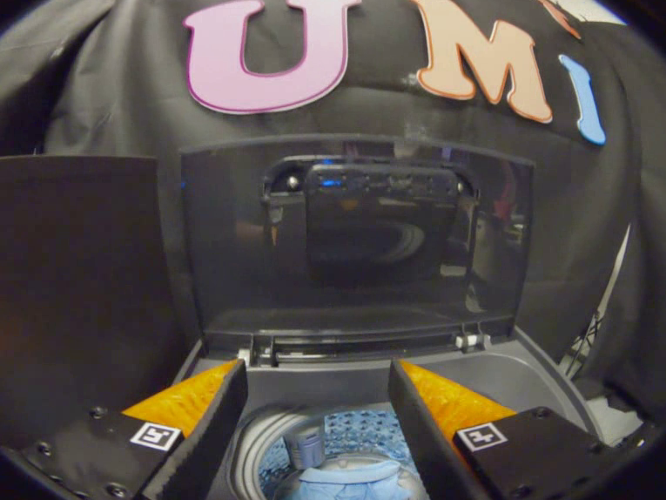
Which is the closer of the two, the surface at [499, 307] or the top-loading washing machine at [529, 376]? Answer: The top-loading washing machine at [529, 376]
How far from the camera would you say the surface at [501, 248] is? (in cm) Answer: Approx. 26.5 cm
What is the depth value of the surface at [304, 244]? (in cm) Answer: Approx. 25.1 cm
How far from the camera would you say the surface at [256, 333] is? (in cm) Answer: Approx. 27.7 cm
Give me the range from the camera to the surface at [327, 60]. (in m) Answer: Approx. 0.344 m
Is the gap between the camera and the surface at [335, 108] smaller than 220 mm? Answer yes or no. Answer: No
